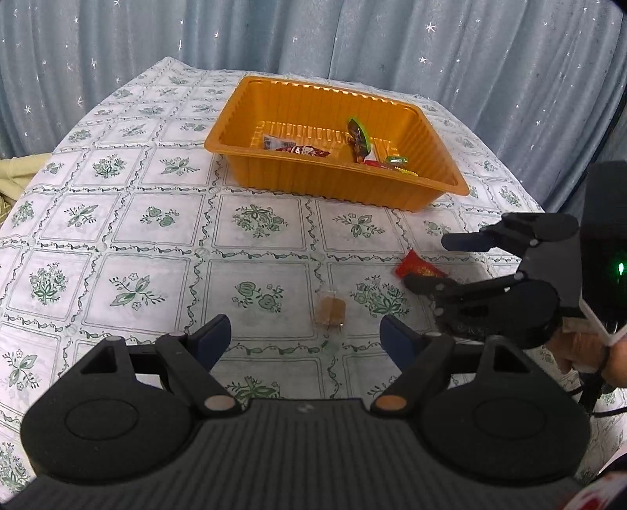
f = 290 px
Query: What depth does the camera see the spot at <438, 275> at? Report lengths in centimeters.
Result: 24.8 centimetres.
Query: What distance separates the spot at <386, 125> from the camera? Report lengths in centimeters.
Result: Roughly 41.3 centimetres from the viewpoint.
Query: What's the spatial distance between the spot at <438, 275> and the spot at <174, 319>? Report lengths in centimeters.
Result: Roughly 22.6 centimetres.
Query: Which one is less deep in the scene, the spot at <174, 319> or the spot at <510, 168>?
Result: Going with the spot at <174, 319>.
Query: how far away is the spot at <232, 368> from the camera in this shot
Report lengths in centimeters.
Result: Roughly 18.3 centimetres from the viewpoint.
